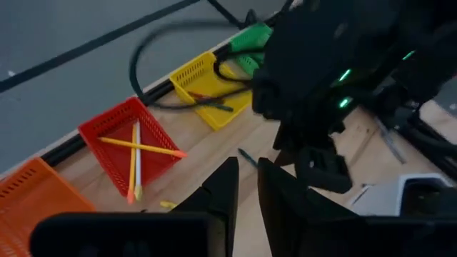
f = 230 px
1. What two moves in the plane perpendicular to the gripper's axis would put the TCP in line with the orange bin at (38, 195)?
You'd move 327 millimeters left and 175 millimeters down.
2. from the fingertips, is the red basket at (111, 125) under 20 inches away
yes
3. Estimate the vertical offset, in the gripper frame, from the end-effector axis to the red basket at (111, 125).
Go 82 millimeters down.
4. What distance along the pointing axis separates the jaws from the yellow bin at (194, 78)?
Around 436 millimeters to go.
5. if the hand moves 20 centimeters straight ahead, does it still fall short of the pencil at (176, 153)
yes
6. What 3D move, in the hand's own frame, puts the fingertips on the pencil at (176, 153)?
Move the gripper 100 millimeters left, 112 millimeters down and 254 millimeters forward.
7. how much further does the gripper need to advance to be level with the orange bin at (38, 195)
221 millimeters in the pointing direction.
